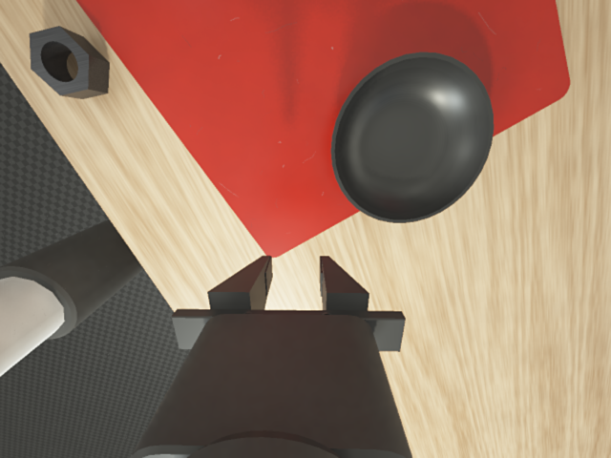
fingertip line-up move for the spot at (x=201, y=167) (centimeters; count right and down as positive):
(-8.7, -5.8)
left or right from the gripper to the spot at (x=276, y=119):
left
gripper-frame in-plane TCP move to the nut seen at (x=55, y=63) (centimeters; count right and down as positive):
(-18.1, -13.4)
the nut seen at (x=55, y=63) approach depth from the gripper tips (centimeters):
6.2
